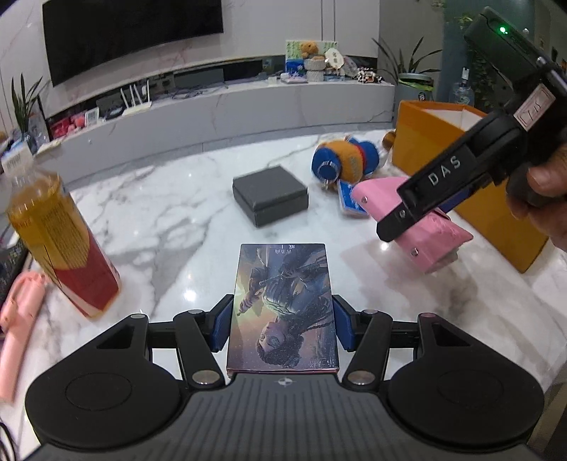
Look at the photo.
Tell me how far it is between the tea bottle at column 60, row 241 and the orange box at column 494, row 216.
Roughly 0.463 m.

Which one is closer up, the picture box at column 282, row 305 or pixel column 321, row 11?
The picture box at column 282, row 305.

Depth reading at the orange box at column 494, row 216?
Roughly 0.260 m.

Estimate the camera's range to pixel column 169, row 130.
Roughly 1.391 m.

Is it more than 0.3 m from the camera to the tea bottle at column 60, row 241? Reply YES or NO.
NO.

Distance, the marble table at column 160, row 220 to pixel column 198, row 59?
Roughly 1.568 m.

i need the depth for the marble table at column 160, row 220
Roughly 0.329 m.

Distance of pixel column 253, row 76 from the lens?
Roughly 1.586 m.

